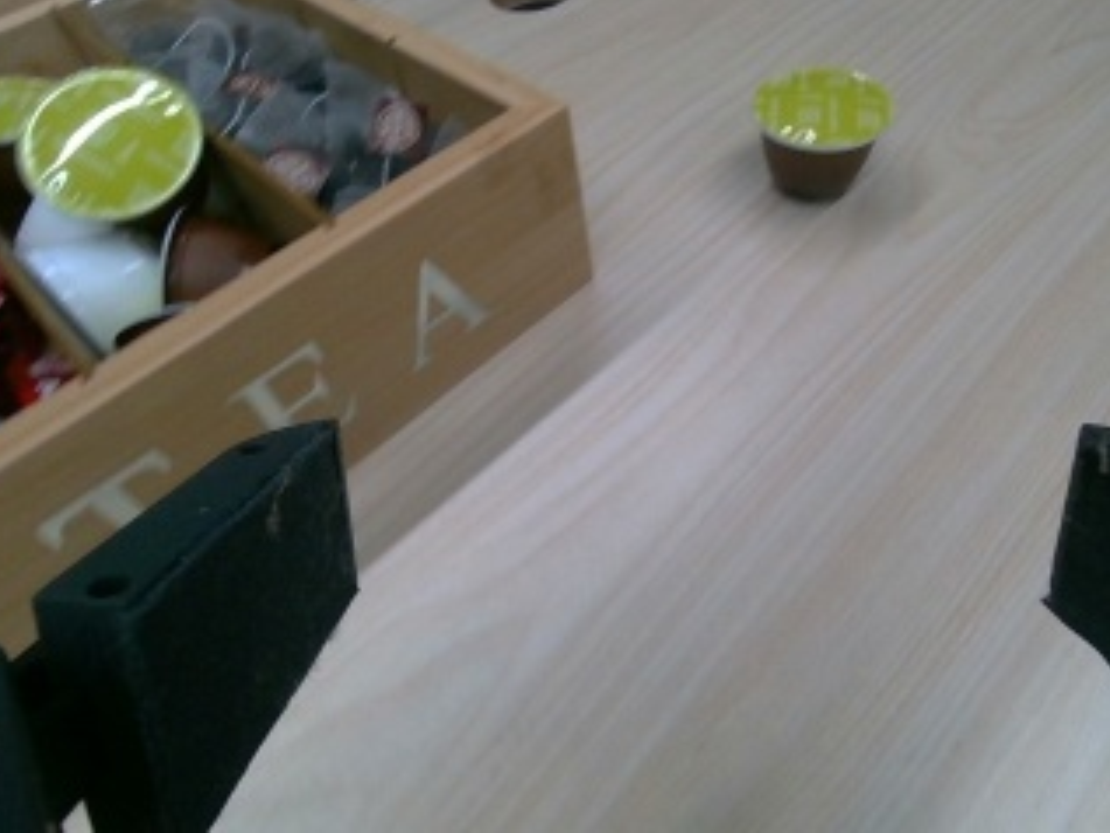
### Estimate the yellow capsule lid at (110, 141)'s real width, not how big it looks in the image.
Around 5.5 cm.

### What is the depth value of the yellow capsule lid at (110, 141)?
Around 23.4 cm.

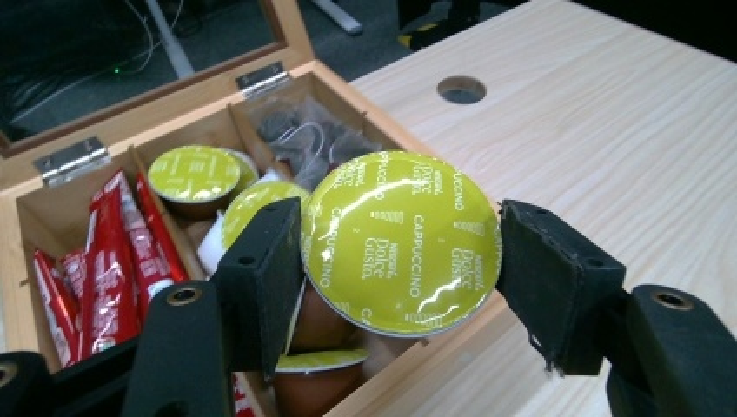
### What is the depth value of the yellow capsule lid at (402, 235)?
Around 8.3 cm.

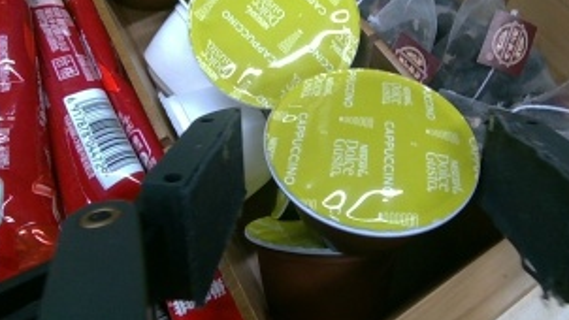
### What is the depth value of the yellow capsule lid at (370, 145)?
Around 8.6 cm.

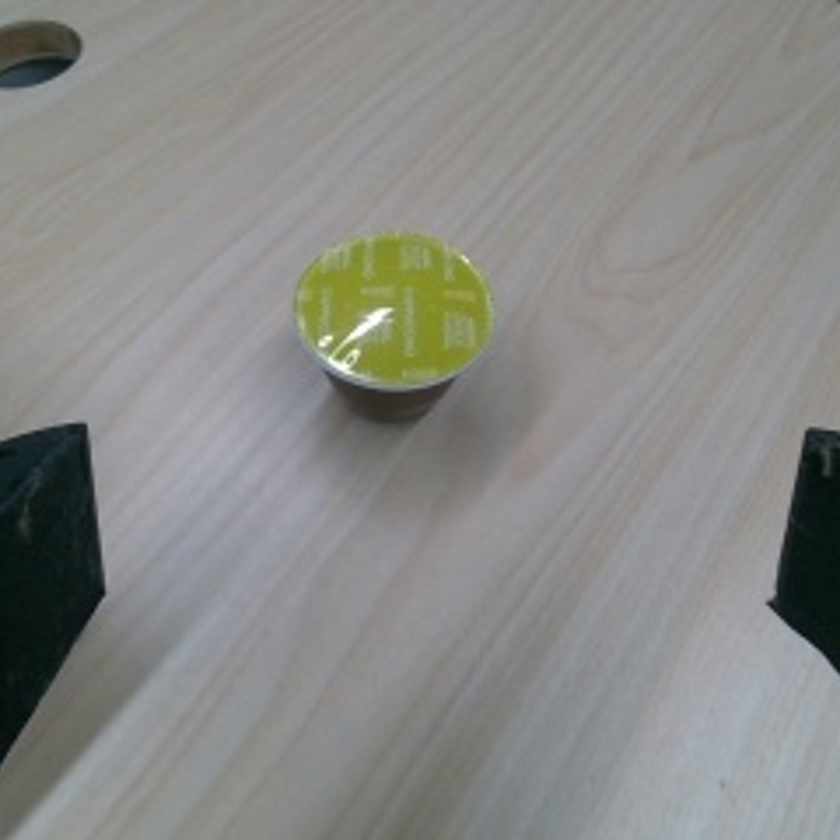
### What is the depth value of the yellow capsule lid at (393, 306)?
Around 20.1 cm.

